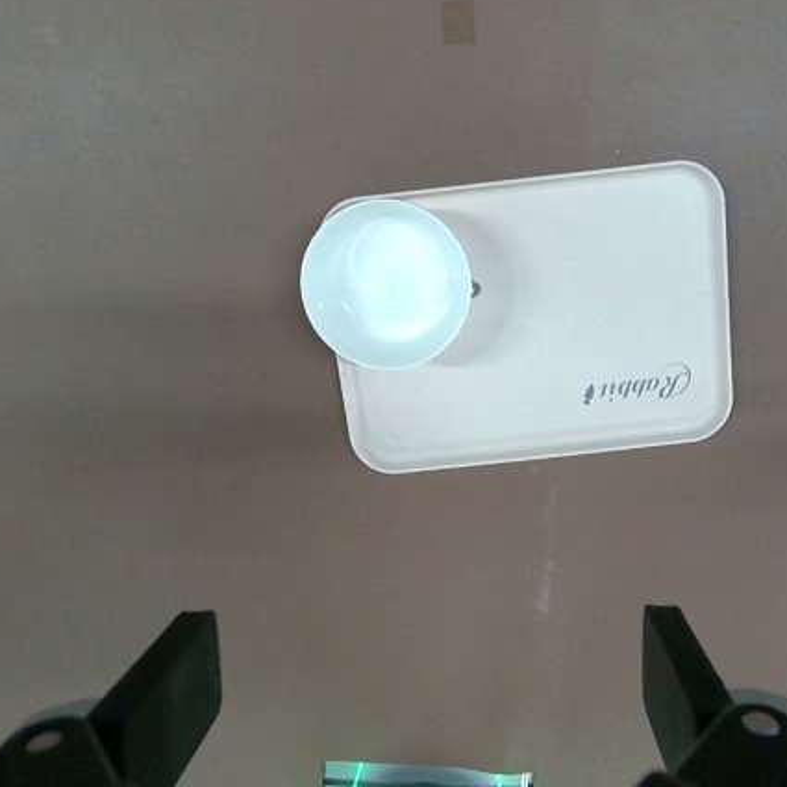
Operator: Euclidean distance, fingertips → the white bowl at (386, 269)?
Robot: 0.392 metres
